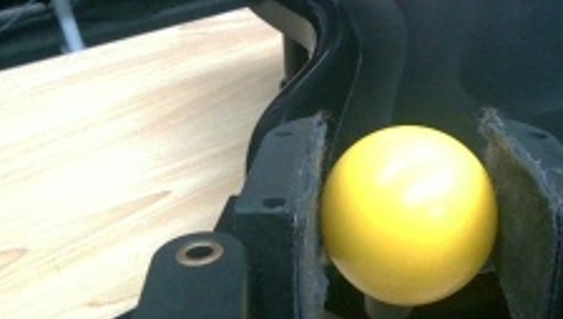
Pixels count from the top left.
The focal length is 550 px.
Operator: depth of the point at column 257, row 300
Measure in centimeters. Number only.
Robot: 7.4
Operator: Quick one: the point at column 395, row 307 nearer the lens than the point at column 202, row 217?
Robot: yes
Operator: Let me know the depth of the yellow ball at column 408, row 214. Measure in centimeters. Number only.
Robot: 8.2
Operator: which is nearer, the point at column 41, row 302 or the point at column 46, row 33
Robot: point at column 41, row 302
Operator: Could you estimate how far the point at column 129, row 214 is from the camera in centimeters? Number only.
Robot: 29.2
